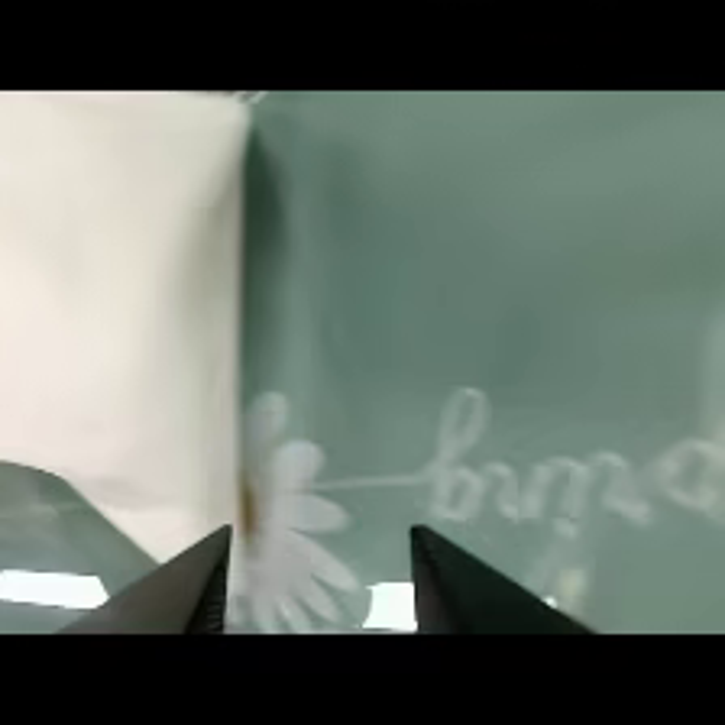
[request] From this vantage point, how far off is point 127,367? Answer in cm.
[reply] 28.7 centimeters
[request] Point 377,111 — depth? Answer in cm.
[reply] 19.2 centimeters
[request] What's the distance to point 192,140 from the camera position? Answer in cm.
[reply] 22.9 centimeters
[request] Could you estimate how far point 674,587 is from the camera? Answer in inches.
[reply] 7.1 inches
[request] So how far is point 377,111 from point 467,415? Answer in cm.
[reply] 8.4 centimeters
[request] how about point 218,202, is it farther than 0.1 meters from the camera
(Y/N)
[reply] Y
